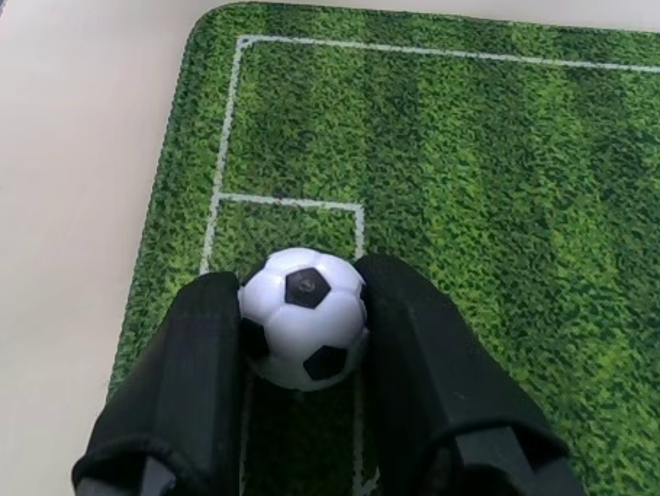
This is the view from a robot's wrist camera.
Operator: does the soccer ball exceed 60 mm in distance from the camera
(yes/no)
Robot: yes
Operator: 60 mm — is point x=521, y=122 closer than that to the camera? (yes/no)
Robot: no
